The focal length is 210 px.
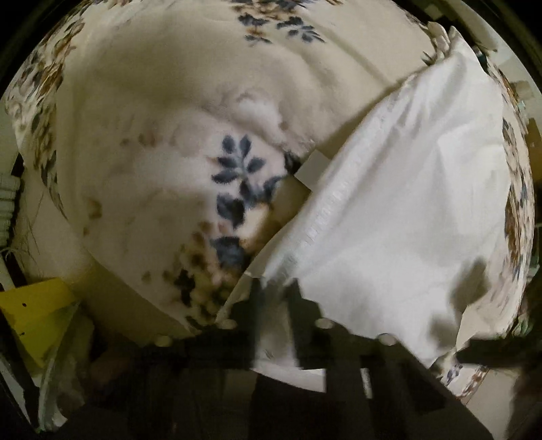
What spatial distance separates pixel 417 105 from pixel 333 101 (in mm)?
79

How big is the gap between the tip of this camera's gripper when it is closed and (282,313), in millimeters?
22

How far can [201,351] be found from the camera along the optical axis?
0.06 meters

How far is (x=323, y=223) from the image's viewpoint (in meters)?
0.11

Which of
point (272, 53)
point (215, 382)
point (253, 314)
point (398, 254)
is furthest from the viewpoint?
point (398, 254)

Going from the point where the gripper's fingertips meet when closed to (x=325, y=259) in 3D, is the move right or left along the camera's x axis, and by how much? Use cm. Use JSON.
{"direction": "right", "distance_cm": 3.6}

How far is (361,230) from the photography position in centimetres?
14.0

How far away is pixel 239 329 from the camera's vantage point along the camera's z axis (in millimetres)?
75

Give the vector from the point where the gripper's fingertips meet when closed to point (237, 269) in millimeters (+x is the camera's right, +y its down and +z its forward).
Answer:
(-26, -5, 19)

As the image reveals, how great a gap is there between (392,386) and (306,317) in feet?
0.16

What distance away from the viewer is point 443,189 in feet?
0.48

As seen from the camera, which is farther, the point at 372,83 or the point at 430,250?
the point at 430,250

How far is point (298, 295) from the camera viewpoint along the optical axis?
0.327 ft

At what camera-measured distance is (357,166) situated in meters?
0.11

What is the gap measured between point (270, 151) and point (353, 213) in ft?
0.24

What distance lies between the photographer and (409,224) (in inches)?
5.81

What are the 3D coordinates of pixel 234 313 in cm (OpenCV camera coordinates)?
(-1.7, 3.7, 8.5)

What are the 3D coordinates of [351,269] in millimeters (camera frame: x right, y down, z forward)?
(59, 29, 144)

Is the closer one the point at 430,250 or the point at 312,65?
the point at 312,65

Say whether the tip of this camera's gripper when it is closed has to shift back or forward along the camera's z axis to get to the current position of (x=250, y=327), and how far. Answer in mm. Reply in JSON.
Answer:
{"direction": "back", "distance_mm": 54}

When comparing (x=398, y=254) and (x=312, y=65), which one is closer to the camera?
(x=312, y=65)

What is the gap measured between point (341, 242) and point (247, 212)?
70 mm

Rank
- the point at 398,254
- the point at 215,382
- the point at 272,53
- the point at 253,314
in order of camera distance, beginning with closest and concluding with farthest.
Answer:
1. the point at 215,382
2. the point at 253,314
3. the point at 272,53
4. the point at 398,254

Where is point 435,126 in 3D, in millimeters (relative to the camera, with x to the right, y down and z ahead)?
(153, -97, 131)

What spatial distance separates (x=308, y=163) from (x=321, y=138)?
22 millimetres

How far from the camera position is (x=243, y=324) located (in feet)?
0.25

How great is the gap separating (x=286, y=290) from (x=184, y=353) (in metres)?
0.06
